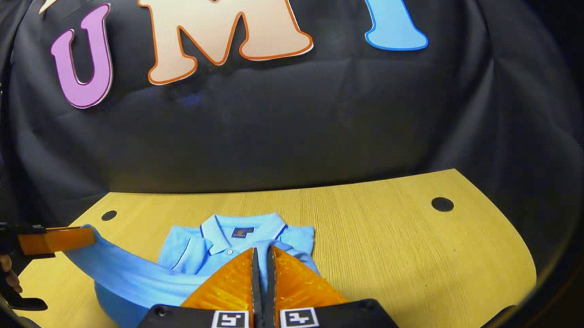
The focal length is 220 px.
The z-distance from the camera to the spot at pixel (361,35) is 37.1 cm.
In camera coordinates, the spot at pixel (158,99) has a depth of 39.7 cm.
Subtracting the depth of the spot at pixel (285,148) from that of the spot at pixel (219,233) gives -9.8 cm.
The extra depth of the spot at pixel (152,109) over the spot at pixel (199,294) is 32.9 cm.
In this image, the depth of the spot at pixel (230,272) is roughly 10.3 cm.
